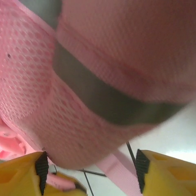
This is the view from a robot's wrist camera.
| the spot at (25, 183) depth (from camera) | 0.061 m |
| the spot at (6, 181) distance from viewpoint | 0.068 m |
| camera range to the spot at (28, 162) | 0.073 m |
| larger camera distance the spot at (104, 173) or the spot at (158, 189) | the spot at (104, 173) |
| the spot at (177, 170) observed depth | 0.071 m |
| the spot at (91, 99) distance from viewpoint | 0.068 m |
